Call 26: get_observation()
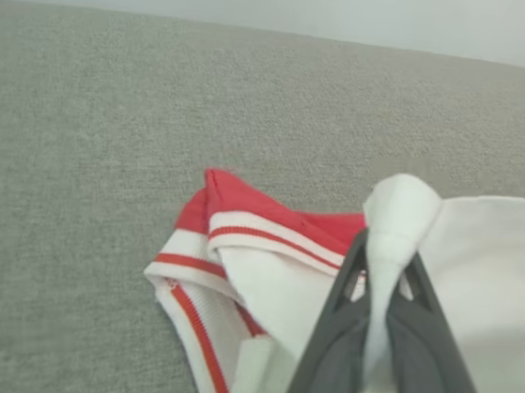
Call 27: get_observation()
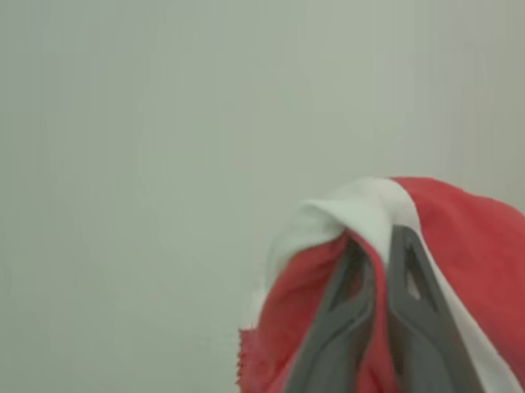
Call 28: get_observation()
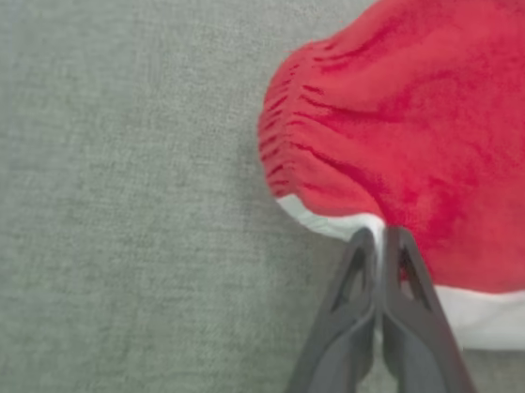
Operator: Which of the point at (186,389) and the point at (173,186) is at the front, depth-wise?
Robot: the point at (186,389)
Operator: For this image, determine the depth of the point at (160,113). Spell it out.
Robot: seventeen centimetres
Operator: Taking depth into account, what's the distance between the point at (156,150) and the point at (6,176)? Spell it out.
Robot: four centimetres
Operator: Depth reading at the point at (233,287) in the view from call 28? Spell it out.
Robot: fourteen centimetres
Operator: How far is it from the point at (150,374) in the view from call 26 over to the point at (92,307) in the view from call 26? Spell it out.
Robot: three centimetres
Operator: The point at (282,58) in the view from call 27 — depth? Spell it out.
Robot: forty-six centimetres
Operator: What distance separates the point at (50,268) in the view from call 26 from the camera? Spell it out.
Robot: seventeen centimetres
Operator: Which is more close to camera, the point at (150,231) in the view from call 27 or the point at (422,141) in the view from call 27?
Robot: the point at (150,231) in the view from call 27
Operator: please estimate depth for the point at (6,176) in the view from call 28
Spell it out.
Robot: fifteen centimetres
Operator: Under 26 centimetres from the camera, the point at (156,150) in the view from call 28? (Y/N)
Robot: Y
